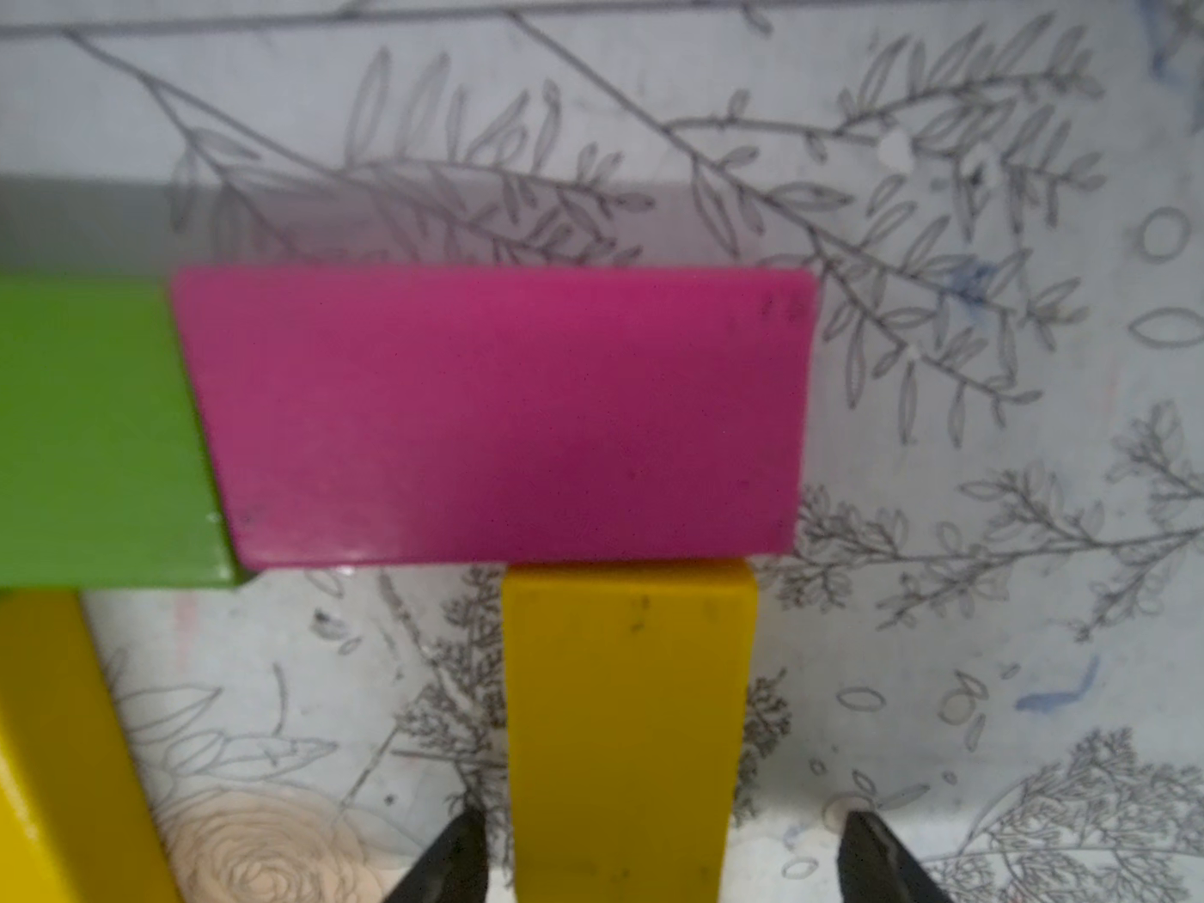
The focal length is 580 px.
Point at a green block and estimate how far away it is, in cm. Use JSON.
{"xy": [28, 463], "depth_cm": 5.6}
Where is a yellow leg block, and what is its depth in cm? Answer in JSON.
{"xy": [630, 642], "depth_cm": 6.9}
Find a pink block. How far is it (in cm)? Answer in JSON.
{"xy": [441, 413], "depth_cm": 5.8}
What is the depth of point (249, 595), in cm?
7.9
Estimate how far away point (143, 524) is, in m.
0.059
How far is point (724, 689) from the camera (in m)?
0.072
